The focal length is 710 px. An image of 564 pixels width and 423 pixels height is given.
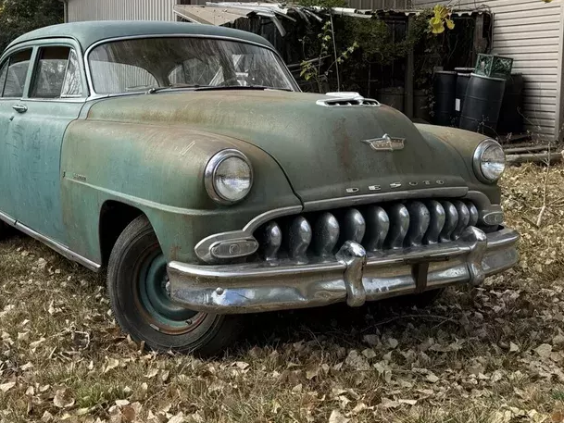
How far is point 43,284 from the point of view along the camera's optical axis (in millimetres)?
4812

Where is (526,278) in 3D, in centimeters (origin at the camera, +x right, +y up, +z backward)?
(173, -46, -511)

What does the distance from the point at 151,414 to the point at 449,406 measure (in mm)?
1270

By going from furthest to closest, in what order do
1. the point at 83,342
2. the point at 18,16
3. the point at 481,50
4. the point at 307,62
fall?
the point at 18,16, the point at 481,50, the point at 307,62, the point at 83,342

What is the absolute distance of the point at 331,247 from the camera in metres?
3.23

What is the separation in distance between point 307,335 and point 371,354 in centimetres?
39

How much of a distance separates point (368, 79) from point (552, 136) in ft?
9.93

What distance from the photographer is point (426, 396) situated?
328 cm

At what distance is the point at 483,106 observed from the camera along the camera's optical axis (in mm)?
10580

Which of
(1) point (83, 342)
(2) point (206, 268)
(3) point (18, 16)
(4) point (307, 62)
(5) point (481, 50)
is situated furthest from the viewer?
(3) point (18, 16)

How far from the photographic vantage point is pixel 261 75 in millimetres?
4685

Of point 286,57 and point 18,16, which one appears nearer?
point 286,57

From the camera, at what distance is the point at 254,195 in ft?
10.2

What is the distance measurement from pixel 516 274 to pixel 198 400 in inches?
114

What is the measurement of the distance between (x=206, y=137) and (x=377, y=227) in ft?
2.96

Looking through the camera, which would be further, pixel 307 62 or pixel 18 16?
pixel 18 16

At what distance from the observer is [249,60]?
4.73 meters

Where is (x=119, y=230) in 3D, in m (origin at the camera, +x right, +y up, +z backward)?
(-0.91, -0.10, -3.95)

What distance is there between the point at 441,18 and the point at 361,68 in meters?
5.43

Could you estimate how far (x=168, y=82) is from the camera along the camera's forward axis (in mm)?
4381

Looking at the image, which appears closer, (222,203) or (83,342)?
(222,203)

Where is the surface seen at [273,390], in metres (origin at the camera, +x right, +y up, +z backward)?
(-0.04, -0.79, -3.25)

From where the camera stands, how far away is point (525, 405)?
3192 mm
